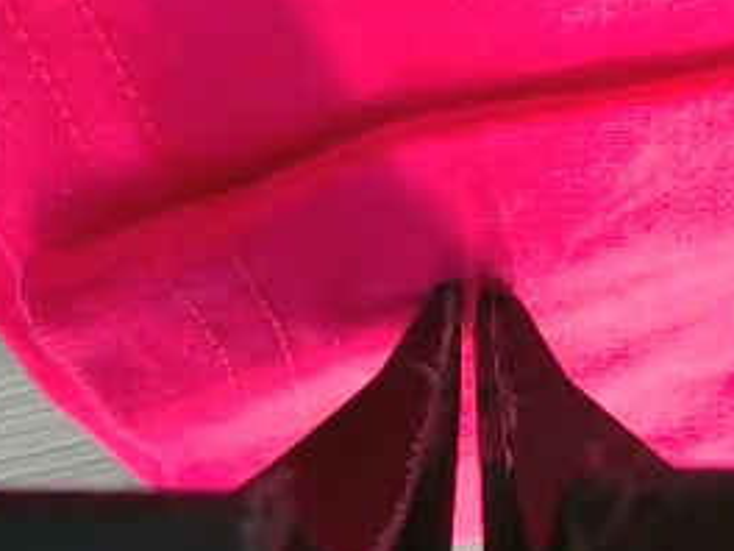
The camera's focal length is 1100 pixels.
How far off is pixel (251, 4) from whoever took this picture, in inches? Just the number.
4.2
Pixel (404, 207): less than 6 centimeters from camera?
Nope.
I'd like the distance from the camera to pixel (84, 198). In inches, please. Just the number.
4.9
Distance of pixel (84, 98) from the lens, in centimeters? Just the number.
11.3
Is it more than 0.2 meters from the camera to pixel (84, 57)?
Nope.
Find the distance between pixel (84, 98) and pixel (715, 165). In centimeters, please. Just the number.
7.0
